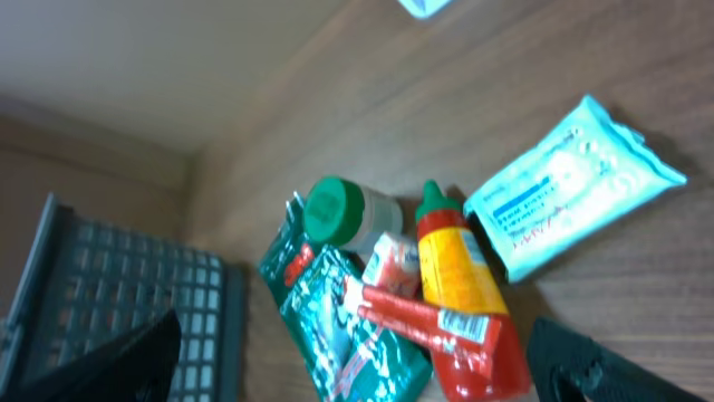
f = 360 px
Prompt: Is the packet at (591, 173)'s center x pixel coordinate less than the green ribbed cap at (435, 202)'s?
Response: no

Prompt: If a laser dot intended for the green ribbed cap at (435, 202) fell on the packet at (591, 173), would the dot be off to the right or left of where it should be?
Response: right

